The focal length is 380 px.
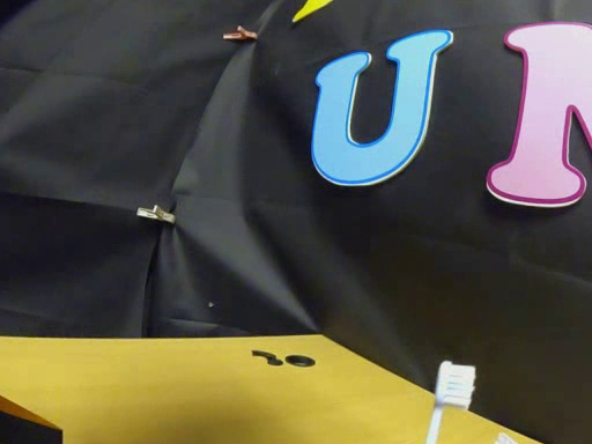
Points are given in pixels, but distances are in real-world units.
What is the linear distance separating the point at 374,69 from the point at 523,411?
0.65 metres

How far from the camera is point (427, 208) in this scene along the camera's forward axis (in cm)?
47.9

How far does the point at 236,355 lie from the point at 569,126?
64.0 centimetres

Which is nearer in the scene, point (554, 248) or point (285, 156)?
point (554, 248)

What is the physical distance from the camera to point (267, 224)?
2.806ft

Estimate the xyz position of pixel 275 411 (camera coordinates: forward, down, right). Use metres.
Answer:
(0.405, 0.256, -0.039)

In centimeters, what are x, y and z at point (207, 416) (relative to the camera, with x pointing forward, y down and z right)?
(37.9, 24.6, -12.3)

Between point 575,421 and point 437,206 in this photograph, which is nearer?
point 575,421

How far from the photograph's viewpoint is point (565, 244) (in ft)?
1.01

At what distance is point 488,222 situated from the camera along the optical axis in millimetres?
395

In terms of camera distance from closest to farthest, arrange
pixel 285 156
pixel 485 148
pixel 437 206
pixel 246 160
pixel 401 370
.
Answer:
pixel 485 148
pixel 437 206
pixel 401 370
pixel 285 156
pixel 246 160

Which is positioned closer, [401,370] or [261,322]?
[401,370]

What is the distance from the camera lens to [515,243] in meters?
0.36

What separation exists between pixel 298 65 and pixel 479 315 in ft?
2.38

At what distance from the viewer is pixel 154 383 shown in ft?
1.53

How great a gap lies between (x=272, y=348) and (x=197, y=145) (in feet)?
2.37

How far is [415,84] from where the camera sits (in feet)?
1.69

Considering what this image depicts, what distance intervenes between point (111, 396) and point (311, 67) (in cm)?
76.5

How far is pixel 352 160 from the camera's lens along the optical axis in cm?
61.5

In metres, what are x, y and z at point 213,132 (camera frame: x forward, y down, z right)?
(1.057, -0.305, -0.257)

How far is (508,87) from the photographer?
0.39 meters

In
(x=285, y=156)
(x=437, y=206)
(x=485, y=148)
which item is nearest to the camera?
(x=485, y=148)

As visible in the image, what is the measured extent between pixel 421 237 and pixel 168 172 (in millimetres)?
818
